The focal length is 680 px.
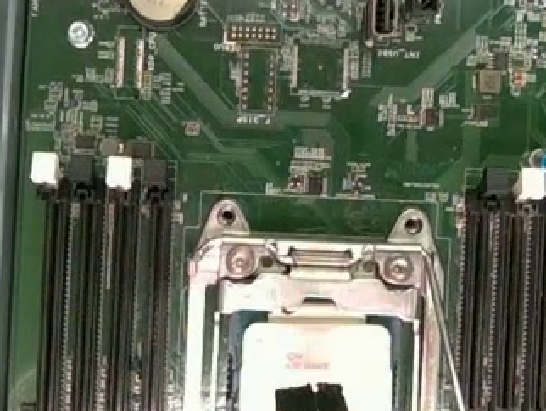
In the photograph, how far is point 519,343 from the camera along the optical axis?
0.203m

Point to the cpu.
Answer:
(294, 352)

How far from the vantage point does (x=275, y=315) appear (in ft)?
0.650

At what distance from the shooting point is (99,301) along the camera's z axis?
201 mm

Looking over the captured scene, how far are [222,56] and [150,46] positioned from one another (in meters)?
0.022

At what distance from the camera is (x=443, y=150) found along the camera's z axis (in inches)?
7.96

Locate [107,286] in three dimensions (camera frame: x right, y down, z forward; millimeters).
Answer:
(-49, 23, 201)

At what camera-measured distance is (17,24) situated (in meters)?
0.194

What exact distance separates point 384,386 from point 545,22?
0.389 ft

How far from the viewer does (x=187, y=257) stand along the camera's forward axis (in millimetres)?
202

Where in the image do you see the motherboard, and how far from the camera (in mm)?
[294, 87], 200 mm

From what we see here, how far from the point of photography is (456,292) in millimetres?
203

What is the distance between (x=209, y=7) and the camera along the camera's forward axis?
198 mm

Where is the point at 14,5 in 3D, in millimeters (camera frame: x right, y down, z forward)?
(-75, -58, 191)

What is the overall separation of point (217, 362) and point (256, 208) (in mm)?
46

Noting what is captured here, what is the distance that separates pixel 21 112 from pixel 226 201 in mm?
67
